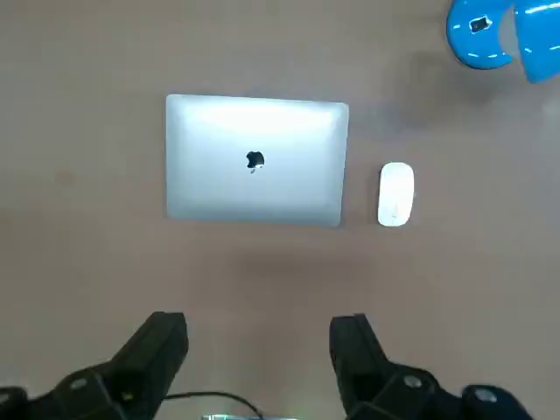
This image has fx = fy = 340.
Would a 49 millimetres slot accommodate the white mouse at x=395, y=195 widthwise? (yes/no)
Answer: no
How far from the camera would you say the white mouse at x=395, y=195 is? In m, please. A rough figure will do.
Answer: It's 0.59 metres away.
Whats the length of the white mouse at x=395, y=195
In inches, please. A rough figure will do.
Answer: My estimate is 4 inches.
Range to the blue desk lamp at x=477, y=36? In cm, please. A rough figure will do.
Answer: I'd say 54 centimetres.
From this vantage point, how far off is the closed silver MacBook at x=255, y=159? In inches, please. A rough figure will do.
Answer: 23 inches or so.
